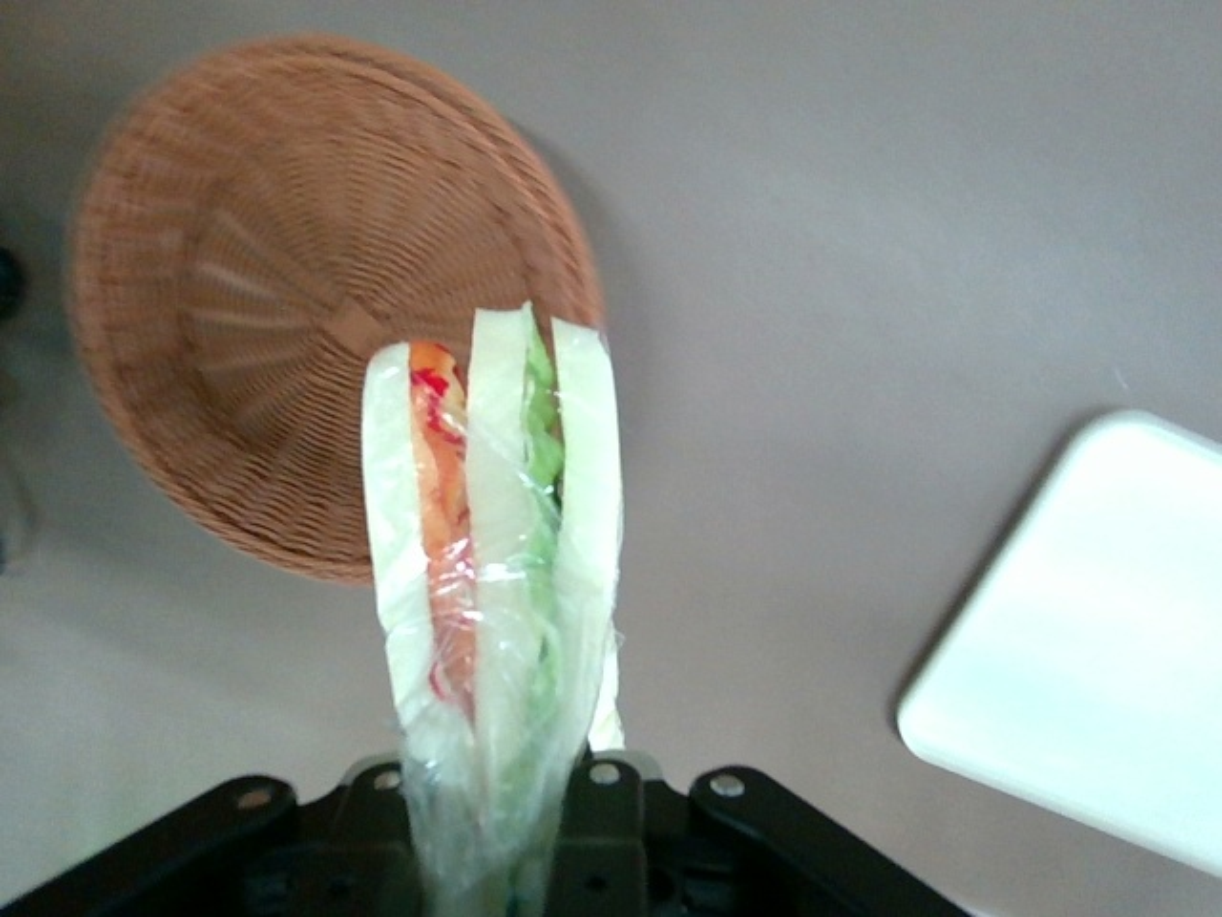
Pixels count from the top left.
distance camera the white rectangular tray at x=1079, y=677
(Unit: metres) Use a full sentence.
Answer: The depth of the white rectangular tray at x=1079, y=677 is 0.497 metres.
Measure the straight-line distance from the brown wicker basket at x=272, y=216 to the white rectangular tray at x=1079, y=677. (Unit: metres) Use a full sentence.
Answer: The Euclidean distance from the brown wicker basket at x=272, y=216 to the white rectangular tray at x=1079, y=677 measures 0.592 metres.
